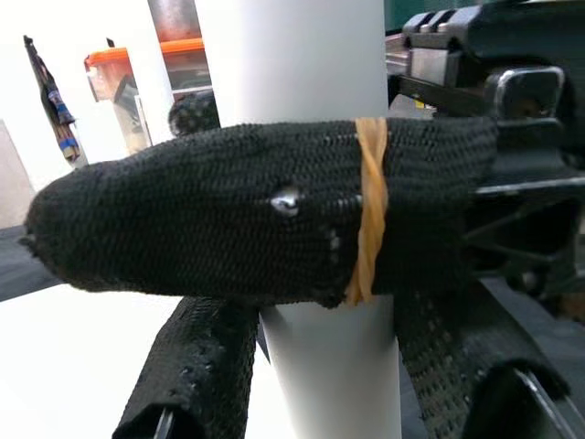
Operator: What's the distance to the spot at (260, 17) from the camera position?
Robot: 6.0 cm or so.
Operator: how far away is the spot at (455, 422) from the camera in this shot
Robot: 5.8 cm or so.
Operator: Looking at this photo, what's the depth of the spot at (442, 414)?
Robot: 6.2 cm.
